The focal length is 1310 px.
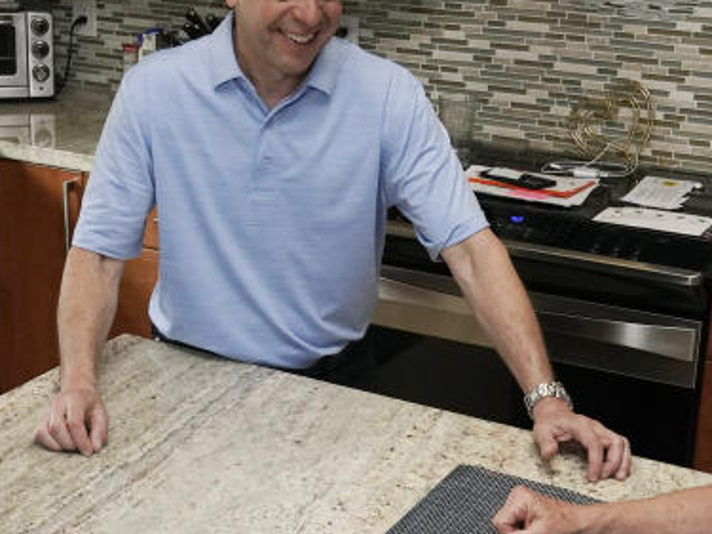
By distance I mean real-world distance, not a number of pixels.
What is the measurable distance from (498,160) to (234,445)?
1695mm

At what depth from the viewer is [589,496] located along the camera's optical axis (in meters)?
1.61

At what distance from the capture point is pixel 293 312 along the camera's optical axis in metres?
2.21

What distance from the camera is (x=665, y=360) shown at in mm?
2683

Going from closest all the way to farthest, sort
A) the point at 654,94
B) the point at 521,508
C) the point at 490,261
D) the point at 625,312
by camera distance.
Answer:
the point at 521,508, the point at 490,261, the point at 625,312, the point at 654,94

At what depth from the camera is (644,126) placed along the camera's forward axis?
322 centimetres

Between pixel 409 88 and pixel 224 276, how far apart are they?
440 millimetres

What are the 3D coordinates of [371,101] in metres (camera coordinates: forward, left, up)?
(2.18, -0.03, 0.28)

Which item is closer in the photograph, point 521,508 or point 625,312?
point 521,508

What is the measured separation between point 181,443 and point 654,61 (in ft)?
6.29

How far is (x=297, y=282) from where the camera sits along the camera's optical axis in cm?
220

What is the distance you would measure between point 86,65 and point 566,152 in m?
1.52

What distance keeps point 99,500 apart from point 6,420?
0.90 ft

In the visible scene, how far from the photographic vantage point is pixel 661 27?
3.17m

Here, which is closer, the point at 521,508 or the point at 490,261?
the point at 521,508

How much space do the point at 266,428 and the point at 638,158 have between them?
1762mm

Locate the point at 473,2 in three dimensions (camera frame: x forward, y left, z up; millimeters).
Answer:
(3383, -306, 686)

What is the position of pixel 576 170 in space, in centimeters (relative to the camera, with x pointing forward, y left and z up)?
(313, -53, 23)

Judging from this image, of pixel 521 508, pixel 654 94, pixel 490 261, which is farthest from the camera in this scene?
pixel 654 94

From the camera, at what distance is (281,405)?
1.82 meters

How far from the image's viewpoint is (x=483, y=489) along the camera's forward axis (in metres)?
1.61

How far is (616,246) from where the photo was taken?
2699 mm

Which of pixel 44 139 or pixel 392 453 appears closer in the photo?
pixel 392 453
